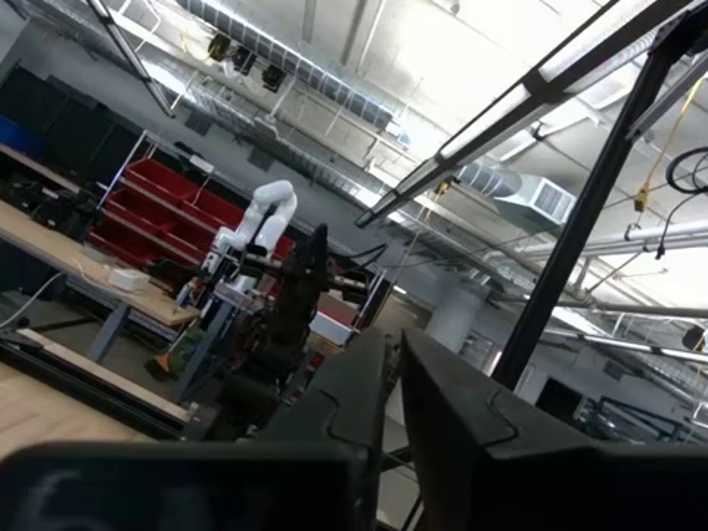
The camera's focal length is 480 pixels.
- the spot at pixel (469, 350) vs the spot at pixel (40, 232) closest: The spot at pixel (40, 232)
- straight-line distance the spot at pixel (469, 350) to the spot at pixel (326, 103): 2.8 m
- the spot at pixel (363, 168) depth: 4.7 m
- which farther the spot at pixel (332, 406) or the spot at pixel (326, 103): The spot at pixel (326, 103)
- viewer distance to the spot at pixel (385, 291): 4.9 m
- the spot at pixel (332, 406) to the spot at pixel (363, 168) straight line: 4.8 m
